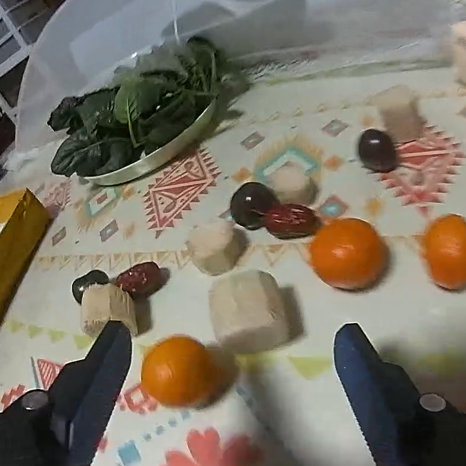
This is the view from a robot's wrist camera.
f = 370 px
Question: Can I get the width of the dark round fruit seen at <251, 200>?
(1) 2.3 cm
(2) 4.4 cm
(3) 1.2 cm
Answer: 1

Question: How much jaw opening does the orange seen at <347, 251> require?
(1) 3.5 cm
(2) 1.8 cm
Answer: 1

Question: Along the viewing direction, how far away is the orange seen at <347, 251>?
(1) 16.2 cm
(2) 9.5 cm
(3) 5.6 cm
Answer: 1

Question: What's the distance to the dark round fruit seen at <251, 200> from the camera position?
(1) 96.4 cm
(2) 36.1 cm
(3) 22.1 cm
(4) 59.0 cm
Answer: 3

